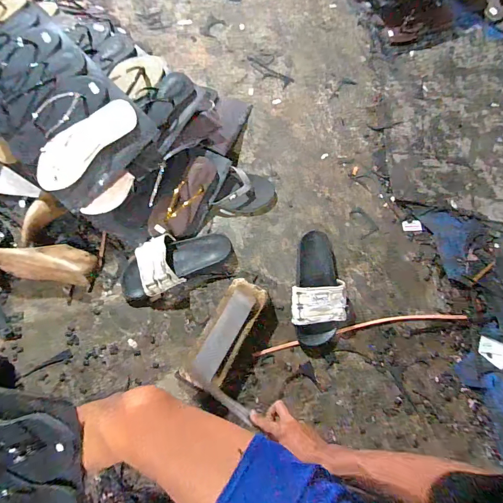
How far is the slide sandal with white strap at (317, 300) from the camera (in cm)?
75.6
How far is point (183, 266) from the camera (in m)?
0.748
